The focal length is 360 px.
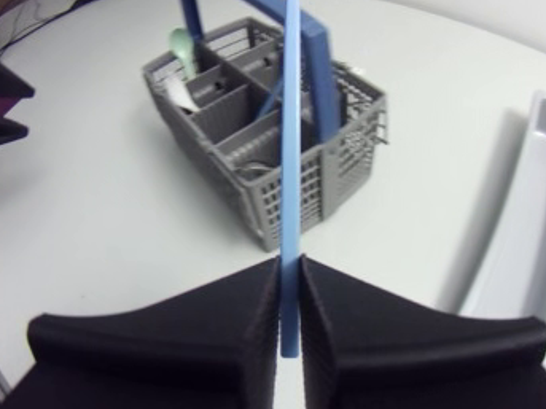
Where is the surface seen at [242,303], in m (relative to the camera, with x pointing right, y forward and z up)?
(-0.006, 0.065, -0.018)

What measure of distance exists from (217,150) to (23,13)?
131.2 cm

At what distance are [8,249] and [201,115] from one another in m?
0.334

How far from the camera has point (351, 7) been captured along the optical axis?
0.618m

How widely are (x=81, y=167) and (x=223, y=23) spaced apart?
0.387m

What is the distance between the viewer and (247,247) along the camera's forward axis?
360mm

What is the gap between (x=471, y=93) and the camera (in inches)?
17.63

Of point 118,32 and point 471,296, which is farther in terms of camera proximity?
point 118,32

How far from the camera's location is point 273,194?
282mm

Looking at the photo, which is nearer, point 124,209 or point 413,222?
point 413,222

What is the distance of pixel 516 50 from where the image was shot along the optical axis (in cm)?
50.2

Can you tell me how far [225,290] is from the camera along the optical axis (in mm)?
72

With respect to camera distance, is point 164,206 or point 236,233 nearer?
point 236,233

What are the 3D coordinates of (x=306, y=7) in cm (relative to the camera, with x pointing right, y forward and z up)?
(6.2, 63.3, 38.6)

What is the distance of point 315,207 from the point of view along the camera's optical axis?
334 millimetres

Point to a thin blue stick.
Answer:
(288, 93)

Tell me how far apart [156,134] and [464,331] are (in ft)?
1.571

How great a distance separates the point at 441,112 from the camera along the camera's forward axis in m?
0.431
